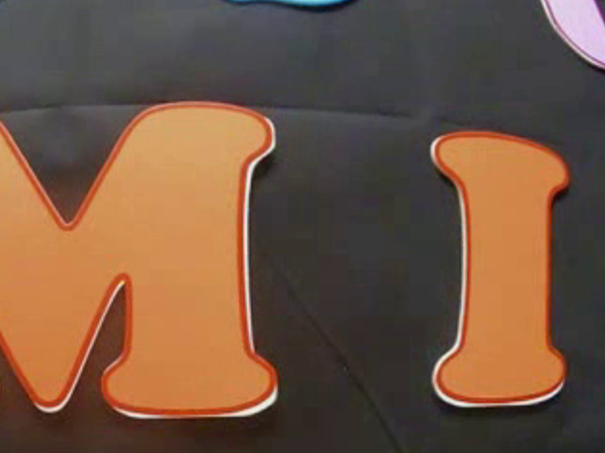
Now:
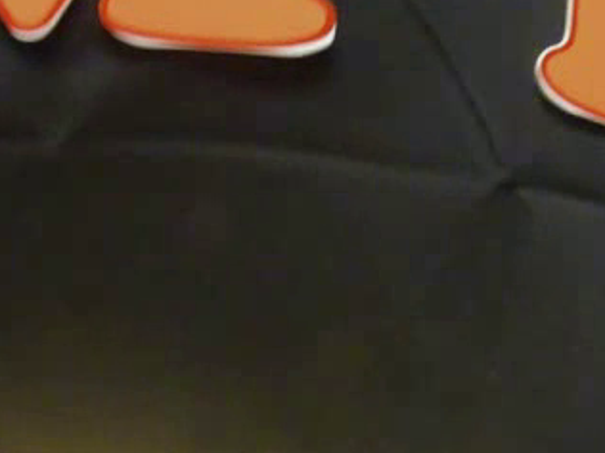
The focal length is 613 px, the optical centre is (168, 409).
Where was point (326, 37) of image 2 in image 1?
[270, 396]
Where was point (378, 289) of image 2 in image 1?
out of view
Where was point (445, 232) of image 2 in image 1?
out of view
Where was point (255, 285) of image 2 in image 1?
out of view
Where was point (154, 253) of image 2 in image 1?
out of view
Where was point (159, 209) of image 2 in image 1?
out of view
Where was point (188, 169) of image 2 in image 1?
out of view
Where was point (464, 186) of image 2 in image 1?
out of view
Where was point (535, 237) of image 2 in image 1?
out of view
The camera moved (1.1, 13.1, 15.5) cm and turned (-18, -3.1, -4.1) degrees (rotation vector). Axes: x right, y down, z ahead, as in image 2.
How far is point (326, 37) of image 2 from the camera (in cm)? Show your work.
Same point in image 1: (270, 396)
Lens distortion: too large to triangulate
Depth by eye ≈ 36.6 cm
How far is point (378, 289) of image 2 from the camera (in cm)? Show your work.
Same point in image 1: out of view, so can't triangulate
Depth by eye ≈ 47.7 cm
